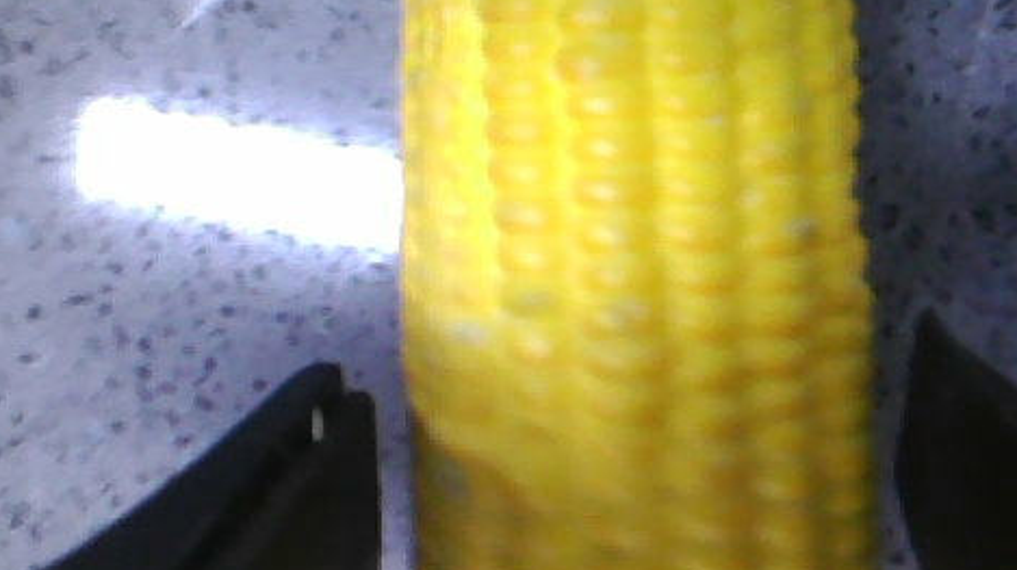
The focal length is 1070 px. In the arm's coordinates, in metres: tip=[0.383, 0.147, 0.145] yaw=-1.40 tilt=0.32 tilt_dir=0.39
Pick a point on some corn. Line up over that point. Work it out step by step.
Corn: pixel (634, 298)
Where the gripper would land: (638, 434)
Error right in the image: about 0.001 m
Error up in the image: about 0.020 m
Image right, in the arm's axes = (cos(yaw), sin(yaw)) = (cos(-1.40), sin(-1.40)) = (0.170, -0.985)
Image up, in the arm's axes = (-sin(yaw), cos(yaw)) = (0.985, 0.170)
Move = error right * image right + error up * image up = 0.001 * (0.170, -0.985) + 0.020 * (0.985, 0.170) = (0.020, 0.002) m
New position = tip + move = (0.383, 0.147) + (0.020, 0.002) = (0.403, 0.149) m
Distance to move = sqrt(0.020^2 + 0.002^2) = 0.02010 m
Lined up to begin with (within 0.02 m)? 0.02010 >= 0.02, so no
